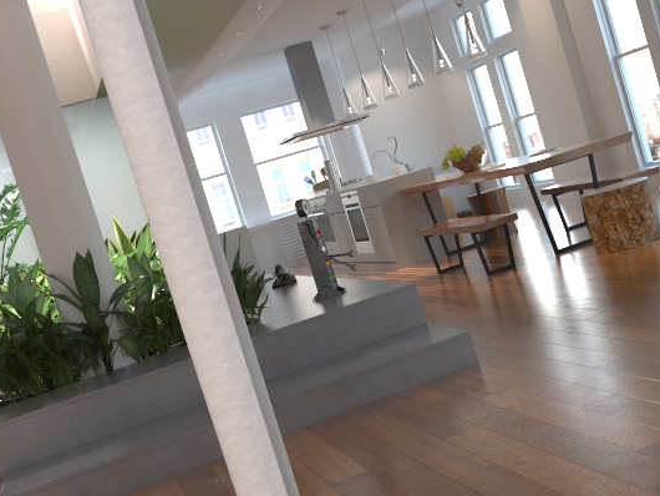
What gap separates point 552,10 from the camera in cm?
1117

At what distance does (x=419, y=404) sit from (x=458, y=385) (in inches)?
8.6

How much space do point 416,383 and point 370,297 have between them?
0.71 metres

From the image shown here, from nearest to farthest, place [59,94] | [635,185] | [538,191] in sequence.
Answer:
[635,185], [59,94], [538,191]

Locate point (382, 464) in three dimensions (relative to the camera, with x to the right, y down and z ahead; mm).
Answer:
(184, 746, 3819)

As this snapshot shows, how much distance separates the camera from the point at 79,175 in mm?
5881

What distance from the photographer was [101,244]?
19.4ft

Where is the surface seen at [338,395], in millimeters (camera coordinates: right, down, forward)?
(38, 644, 4844)

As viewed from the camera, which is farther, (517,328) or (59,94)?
(59,94)

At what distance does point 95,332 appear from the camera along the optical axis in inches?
225

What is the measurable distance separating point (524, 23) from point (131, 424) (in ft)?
26.1

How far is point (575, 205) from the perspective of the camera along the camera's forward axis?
1129cm

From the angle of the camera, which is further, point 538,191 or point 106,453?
point 538,191

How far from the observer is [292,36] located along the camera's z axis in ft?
38.2

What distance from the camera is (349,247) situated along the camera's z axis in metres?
11.8

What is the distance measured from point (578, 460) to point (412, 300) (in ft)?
7.93

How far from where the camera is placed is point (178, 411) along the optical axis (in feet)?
17.2

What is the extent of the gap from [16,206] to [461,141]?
7.29 m

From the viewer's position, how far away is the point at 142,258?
19.9ft

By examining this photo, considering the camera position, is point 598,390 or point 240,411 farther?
point 598,390

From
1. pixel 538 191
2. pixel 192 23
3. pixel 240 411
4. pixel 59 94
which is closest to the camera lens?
pixel 240 411

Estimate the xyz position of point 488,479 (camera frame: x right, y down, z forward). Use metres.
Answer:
(0.48, 0.69, 3.28)

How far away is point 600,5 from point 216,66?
3.96m
